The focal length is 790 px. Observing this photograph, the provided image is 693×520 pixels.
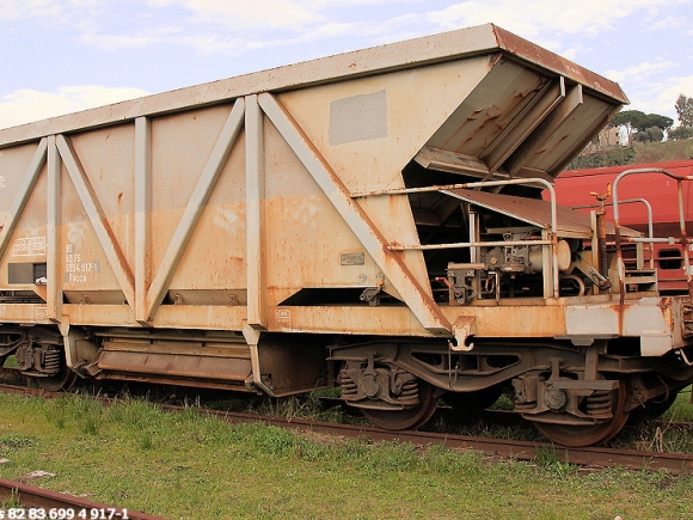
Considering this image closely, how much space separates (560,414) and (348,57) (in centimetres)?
373

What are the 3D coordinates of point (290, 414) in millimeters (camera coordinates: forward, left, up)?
(8677, 604, -1667)

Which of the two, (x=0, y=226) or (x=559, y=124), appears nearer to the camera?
(x=559, y=124)

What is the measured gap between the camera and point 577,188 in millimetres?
16156

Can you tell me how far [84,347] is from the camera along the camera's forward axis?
413 inches

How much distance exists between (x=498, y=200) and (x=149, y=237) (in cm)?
424

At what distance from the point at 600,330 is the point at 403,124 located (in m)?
2.44

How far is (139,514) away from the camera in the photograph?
17.3ft

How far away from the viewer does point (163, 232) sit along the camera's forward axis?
30.2ft

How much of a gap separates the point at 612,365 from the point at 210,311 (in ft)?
13.8

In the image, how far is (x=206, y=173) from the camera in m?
8.58

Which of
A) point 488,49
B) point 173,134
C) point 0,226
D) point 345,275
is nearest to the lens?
point 488,49

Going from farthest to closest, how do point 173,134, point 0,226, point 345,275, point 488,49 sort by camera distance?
point 0,226, point 173,134, point 345,275, point 488,49

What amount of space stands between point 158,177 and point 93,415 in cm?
276

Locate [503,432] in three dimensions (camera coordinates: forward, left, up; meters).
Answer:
(7.81, -1.53, -1.67)

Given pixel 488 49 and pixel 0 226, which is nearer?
pixel 488 49

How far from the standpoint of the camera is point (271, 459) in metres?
7.00

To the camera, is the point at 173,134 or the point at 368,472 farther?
the point at 173,134

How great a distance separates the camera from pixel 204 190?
862 centimetres

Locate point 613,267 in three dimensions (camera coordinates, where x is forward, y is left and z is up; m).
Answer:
(7.19, -2.41, -0.06)

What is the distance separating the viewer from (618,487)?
591 centimetres

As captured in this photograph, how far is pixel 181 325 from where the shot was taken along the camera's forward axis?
8.97 meters

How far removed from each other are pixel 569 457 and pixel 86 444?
4503 millimetres
